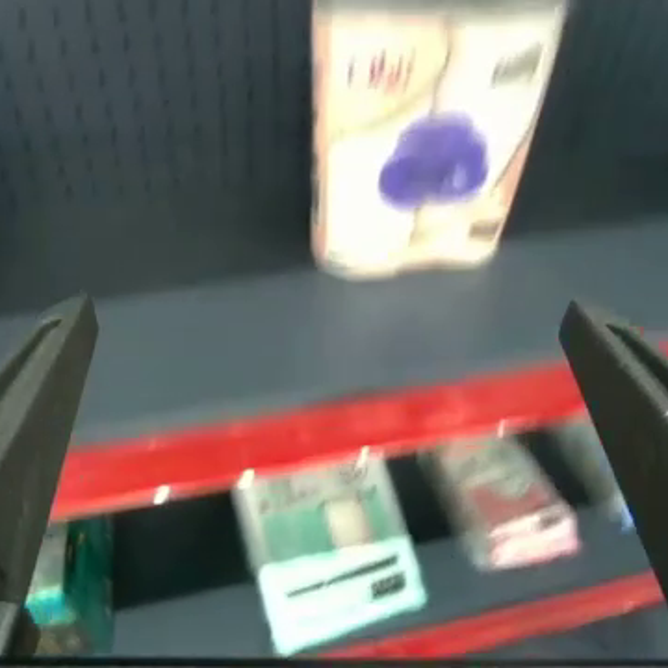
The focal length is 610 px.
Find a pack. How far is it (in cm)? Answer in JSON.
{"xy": [431, 138], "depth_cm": 40.6}
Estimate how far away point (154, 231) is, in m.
0.532
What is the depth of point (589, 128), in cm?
65.5
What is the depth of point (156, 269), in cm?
49.0
